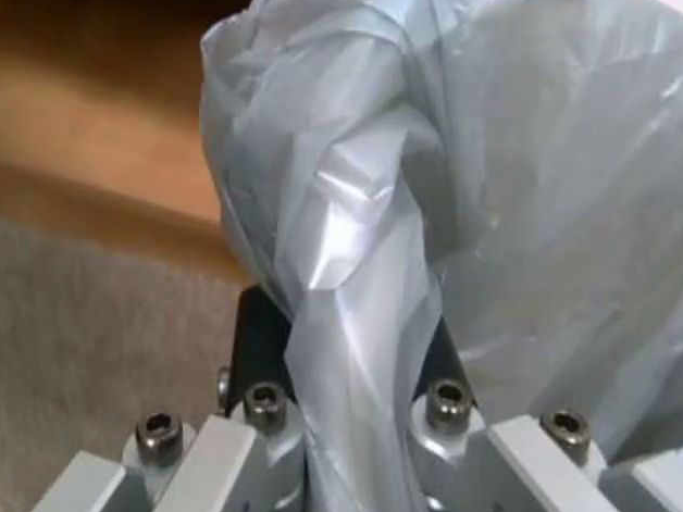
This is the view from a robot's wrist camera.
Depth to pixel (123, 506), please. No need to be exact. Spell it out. Eight centimetres
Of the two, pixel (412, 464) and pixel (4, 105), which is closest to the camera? Pixel (412, 464)
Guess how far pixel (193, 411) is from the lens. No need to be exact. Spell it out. Forty-two centimetres
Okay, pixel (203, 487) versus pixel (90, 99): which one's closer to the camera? Pixel (203, 487)
